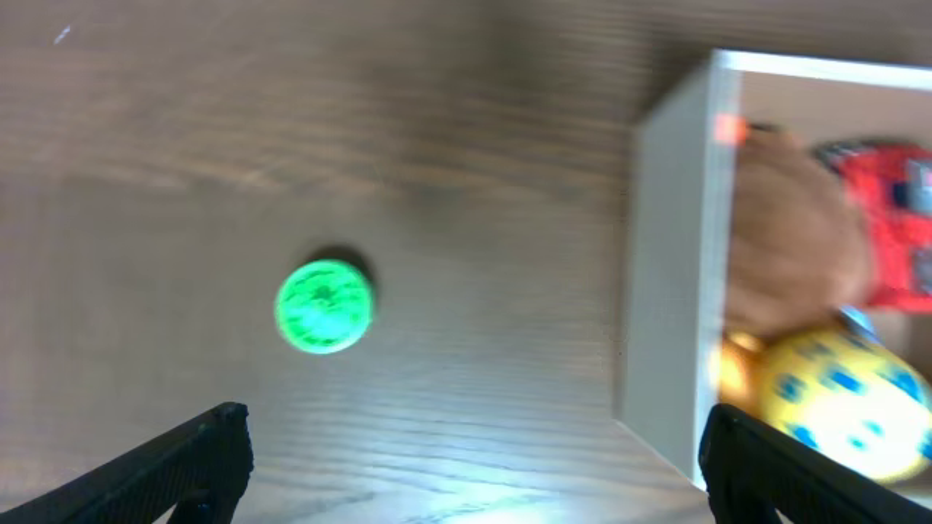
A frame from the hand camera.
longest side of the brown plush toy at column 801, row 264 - 0.084 m
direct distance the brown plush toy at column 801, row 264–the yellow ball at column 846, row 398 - 0.059 m
